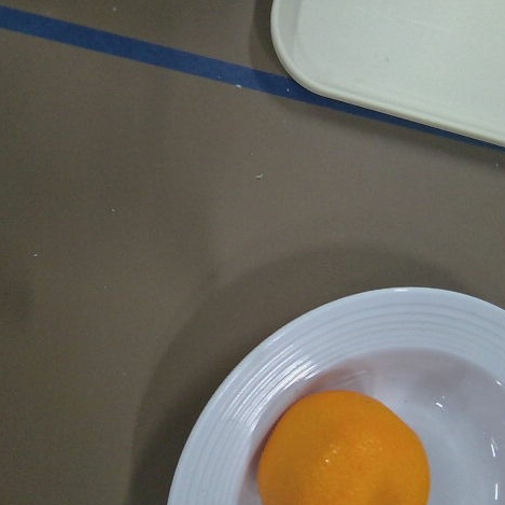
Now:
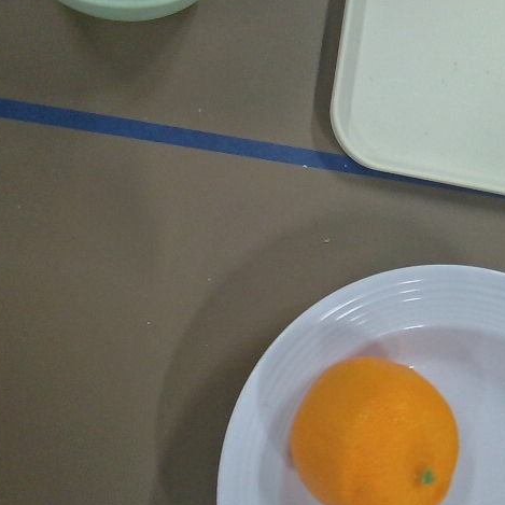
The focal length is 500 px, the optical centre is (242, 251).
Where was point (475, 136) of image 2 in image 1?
[447, 67]
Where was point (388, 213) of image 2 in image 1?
[336, 151]
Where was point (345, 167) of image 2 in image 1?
[287, 91]
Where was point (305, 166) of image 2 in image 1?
[238, 86]
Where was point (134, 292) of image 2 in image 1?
[20, 218]
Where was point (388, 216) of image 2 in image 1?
[336, 155]
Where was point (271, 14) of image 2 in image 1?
out of view
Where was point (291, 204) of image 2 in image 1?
[219, 129]
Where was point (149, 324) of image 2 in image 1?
[37, 258]
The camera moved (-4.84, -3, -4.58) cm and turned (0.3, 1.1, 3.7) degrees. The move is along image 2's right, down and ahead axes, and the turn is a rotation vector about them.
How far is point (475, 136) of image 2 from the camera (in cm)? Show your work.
Same point in image 1: (447, 67)
Lens distortion: small
Without the rotation = (447, 67) rotated by (-0.3, -1.1, -3.7) degrees = (423, 59)
Disparity in y = 59 - 136 = -77 px
Pixels from centre = 59 - 251 = -192 px
Depth = (focal length * move down - pixels from centre * move ahead) / disparity = (500 * (-3) - (-192) * (-4.58)) / (-77) = (-1500 - 879.36) / (-77) = -2379.36 / (-77) = 30.9 cm
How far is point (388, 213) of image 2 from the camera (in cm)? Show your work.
Same point in image 1: (336, 151)
Lens distortion: small
Without the rotation = (336, 151) rotated by (-0.3, -1.1, -3.7) degrees = (319, 149)
Disparity in x = 319 - 388 = -69 px
Pixels from centre = 319 - 242 = 77 px
Depth = (focal length * move right - pixels from centre * move ahead) / disparity = (500 * (-4.84) - 77 * (-4.58)) / (-69) = (-2420 - (-352.66)) / (-69) = -2067.34 / (-69) = 30.0 cm
